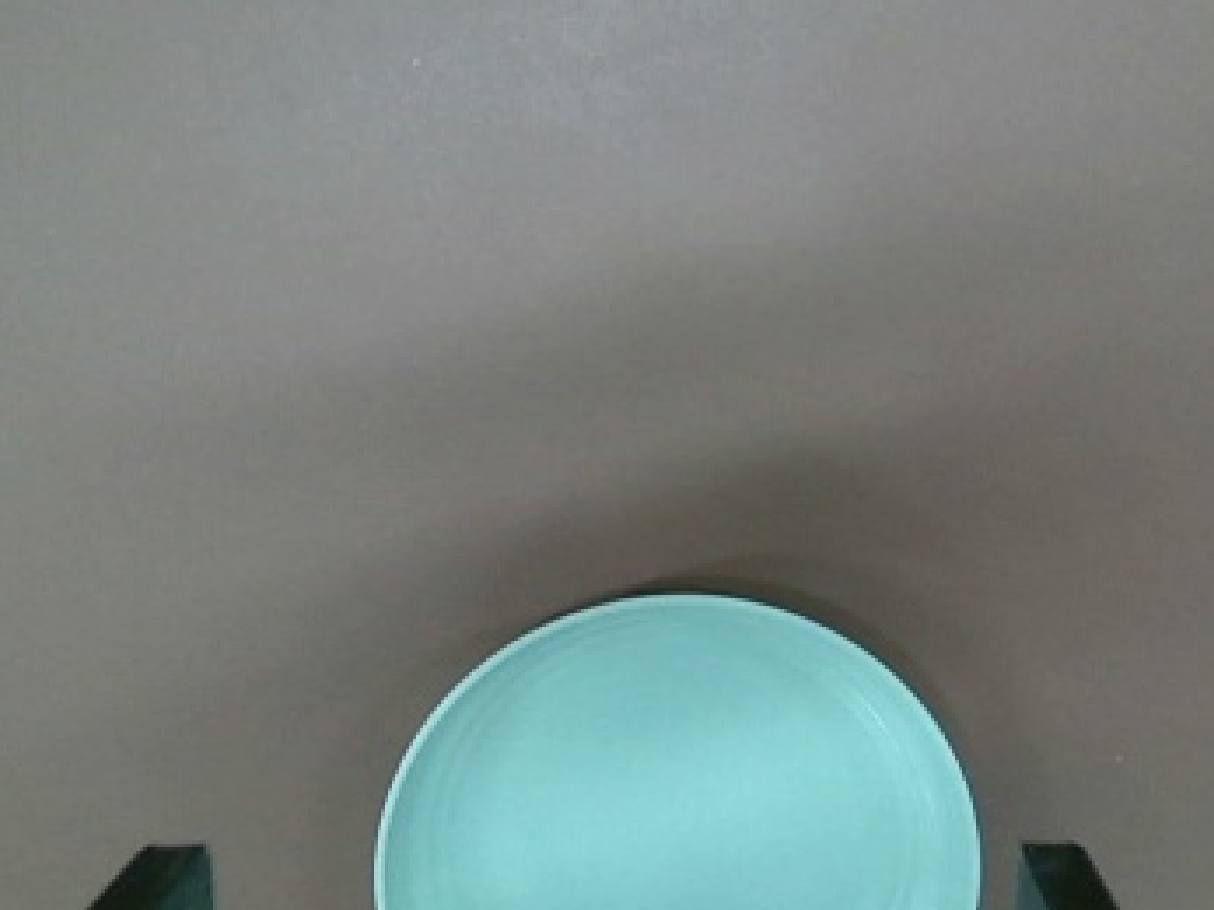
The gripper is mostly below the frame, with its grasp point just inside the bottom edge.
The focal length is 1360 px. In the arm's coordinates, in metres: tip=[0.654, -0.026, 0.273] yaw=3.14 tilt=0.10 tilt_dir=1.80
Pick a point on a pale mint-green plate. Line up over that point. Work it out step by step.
Pale mint-green plate: pixel (680, 852)
Spot straight below the gripper: (651, 394)
Gap right in the picture ~ 0.005 m
Gap up in the picture ~ -0.158 m
Picture right, in the arm's axes = (cos(yaw), sin(yaw)) = (cos(3.14), sin(3.14)) = (-1.000, 0.002)
Picture up, in the arm's axes = (-sin(yaw), cos(yaw)) = (-0.002, -1.000)
Move = gap right * picture right + gap up * picture up = 0.005 * (-1.000, 0.002) + (-0.158) * (-0.002, -1.000) = (-0.005, 0.158) m
New position = tip + move = (0.654, -0.026) + (-0.005, 0.158) = (0.649, 0.132) m
Distance to move = sqrt((-0.005)**2 + 0.158**2) = 0.158 m
Lined up before the move (within 0.02 m)? 0.158 >= 0.02, so no
